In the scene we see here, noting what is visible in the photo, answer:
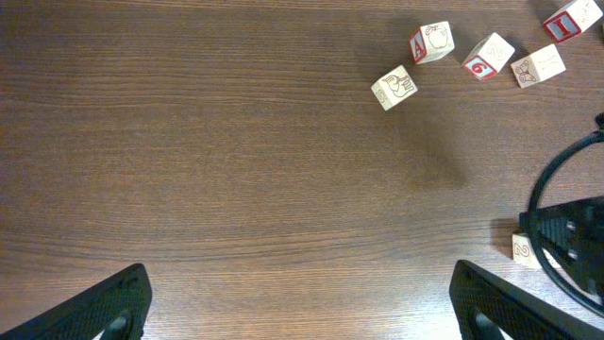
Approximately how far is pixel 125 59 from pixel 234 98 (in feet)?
0.398

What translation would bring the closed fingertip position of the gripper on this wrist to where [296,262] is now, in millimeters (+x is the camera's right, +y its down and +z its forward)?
(-5, 63, 229)

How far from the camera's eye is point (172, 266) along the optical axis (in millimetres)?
316

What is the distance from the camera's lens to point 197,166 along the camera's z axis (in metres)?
0.322

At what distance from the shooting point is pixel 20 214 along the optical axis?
30.9 cm

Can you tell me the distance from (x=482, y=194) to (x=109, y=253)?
40.5 cm

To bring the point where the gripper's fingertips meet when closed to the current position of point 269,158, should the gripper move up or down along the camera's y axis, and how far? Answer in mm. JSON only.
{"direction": "up", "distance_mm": 47}

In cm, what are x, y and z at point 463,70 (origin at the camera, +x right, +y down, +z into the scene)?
(18.1, -11.3, 34.3)

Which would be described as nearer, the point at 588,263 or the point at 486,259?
the point at 588,263

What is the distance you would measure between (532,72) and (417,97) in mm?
120

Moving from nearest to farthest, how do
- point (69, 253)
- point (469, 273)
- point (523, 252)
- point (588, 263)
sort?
point (469, 273) → point (588, 263) → point (69, 253) → point (523, 252)

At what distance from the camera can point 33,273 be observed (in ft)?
1.010

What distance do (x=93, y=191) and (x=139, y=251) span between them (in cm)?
7.8

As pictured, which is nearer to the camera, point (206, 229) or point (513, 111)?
point (206, 229)

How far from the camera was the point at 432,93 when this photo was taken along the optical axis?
340 millimetres

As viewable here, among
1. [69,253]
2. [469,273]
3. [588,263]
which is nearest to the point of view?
[469,273]

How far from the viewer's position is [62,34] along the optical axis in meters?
0.318

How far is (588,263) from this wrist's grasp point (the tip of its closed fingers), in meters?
0.232

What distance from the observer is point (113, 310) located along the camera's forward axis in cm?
7.7

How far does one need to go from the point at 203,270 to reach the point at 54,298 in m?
0.151

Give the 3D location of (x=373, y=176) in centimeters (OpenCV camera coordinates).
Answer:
(7.6, 0.6, 33.3)

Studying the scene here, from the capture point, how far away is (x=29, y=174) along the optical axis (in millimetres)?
311

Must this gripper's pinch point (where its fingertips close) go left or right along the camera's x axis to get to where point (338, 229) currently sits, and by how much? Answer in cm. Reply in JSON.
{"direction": "right", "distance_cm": 3.9}

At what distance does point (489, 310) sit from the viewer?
76mm

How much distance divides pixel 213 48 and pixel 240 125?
0.286 feet

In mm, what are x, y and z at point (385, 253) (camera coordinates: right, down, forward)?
(89, 89, 331)

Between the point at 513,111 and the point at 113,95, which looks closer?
the point at 113,95
